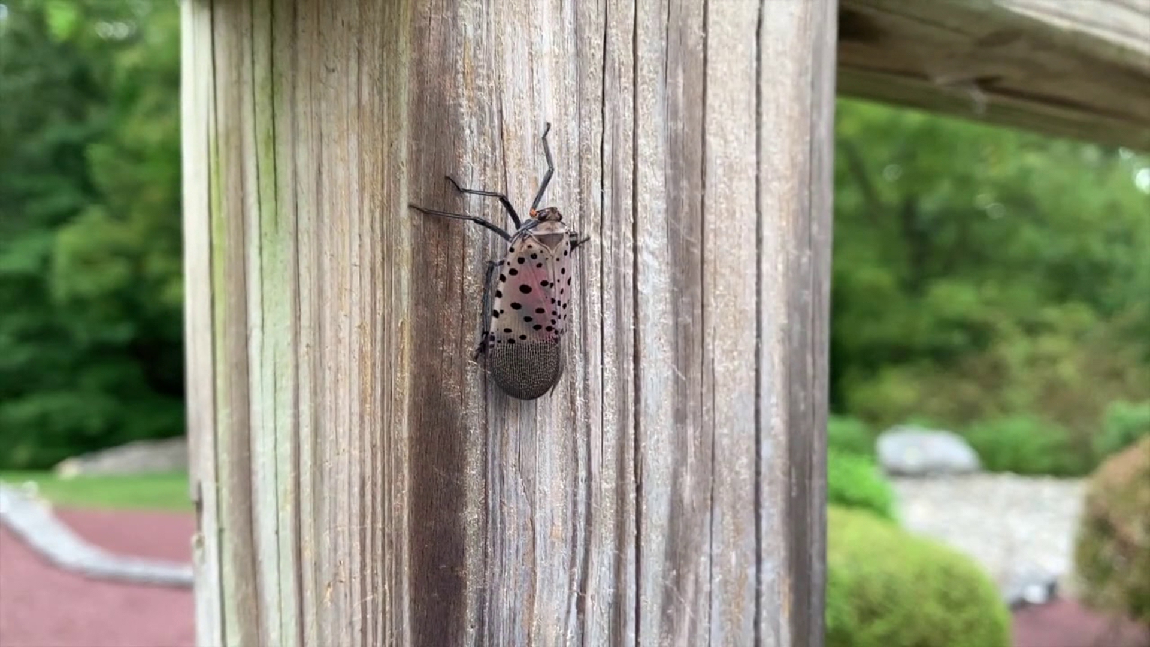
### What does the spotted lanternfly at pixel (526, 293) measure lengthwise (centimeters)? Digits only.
4

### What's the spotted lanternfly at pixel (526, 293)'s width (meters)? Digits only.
0.01

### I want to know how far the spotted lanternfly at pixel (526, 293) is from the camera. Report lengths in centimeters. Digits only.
18

